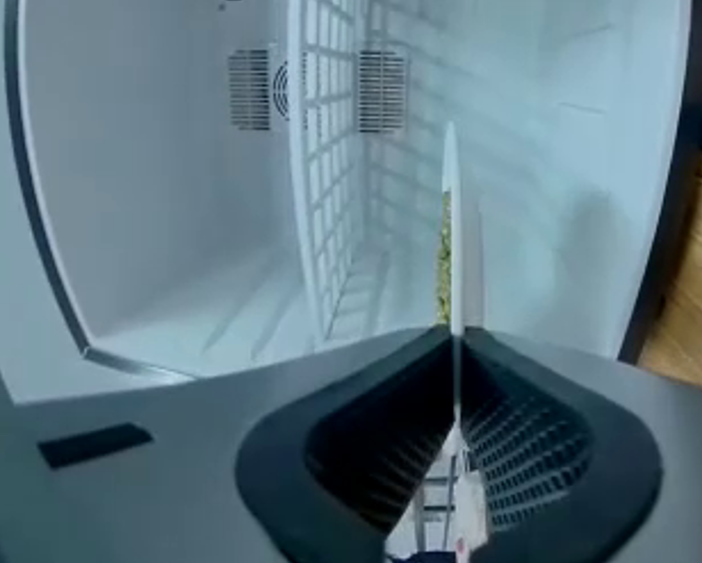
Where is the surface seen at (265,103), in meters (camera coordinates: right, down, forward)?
(-0.101, -0.183, 0.348)

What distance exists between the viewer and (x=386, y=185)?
378 millimetres

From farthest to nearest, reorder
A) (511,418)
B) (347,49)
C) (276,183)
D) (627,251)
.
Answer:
(276,183) → (347,49) → (627,251) → (511,418)

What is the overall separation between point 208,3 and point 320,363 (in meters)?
0.394

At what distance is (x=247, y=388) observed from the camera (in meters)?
0.085

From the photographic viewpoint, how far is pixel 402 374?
0.092 metres

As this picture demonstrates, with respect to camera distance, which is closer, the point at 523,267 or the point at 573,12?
the point at 573,12

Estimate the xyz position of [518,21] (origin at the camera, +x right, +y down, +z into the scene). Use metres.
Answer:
(0.156, -0.255, 0.247)

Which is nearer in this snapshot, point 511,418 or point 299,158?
point 511,418

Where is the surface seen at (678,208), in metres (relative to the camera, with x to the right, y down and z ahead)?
(0.190, -0.030, 0.142)

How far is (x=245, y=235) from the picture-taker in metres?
0.436

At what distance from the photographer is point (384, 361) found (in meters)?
0.098

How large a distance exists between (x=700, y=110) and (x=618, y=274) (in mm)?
118

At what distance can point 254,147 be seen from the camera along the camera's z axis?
1.246 feet

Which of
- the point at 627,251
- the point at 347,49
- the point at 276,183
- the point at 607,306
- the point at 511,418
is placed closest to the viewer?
the point at 511,418

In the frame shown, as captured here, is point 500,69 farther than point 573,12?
Yes

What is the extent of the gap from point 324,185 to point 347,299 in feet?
0.373

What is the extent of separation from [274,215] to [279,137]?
0.310 ft

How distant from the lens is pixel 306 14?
0.169 metres

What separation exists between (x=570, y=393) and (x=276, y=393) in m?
0.066

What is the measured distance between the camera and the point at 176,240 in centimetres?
36.9

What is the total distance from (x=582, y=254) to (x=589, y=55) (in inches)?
6.28

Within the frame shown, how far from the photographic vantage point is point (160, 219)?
0.346m
